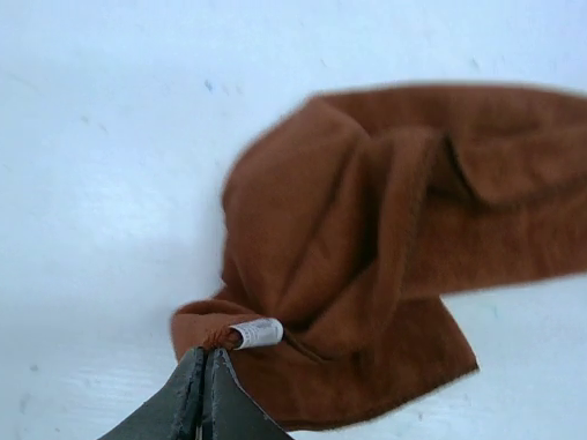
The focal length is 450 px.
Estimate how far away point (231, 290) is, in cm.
25.5
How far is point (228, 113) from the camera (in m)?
0.270
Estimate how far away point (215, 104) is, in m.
0.271
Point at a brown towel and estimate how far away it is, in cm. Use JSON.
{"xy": [384, 201], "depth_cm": 21.7}
